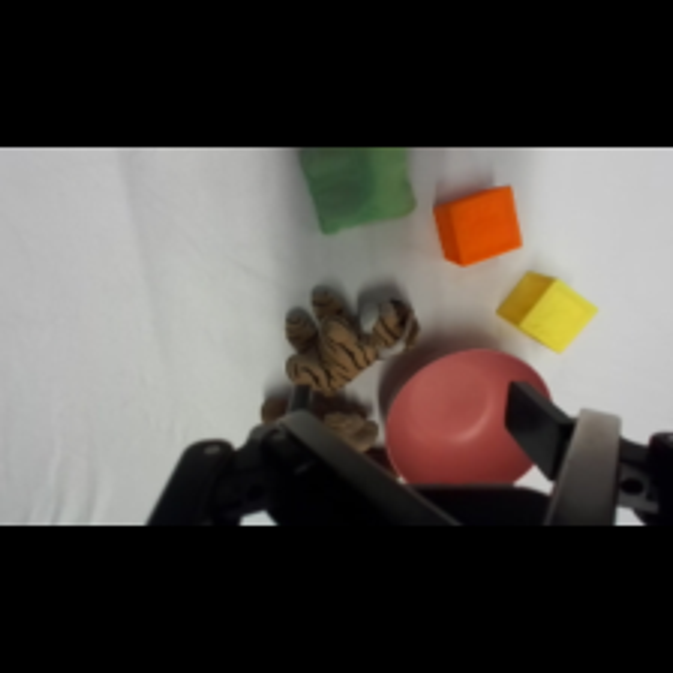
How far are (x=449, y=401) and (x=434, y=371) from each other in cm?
4.5

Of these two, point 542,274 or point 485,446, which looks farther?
point 485,446

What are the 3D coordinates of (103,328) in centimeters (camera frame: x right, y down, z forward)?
(-25.3, -1.3, 39.1)

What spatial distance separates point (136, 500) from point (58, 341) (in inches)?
8.57

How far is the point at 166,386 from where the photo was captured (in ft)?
1.360

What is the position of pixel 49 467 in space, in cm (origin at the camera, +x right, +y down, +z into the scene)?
(-34.9, 15.3, 43.9)

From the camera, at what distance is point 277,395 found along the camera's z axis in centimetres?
42.3

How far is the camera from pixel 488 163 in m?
0.357

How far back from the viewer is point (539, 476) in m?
0.464

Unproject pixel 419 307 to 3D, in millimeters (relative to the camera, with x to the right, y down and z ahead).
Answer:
(89, -36, 398)

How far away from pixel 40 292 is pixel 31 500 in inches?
10.61

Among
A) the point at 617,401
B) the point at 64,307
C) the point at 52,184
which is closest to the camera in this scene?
the point at 52,184

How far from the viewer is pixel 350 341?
1.120ft

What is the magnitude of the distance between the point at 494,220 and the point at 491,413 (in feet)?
0.733

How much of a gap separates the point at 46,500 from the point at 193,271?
353mm

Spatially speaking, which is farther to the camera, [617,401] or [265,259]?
[617,401]

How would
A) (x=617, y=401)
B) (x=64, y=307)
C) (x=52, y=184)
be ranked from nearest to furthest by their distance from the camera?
(x=52, y=184)
(x=64, y=307)
(x=617, y=401)

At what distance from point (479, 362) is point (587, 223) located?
181 mm

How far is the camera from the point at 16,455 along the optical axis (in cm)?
43.3

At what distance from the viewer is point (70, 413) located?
0.420 meters

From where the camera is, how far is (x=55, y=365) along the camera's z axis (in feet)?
1.316

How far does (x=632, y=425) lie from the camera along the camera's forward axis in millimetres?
453
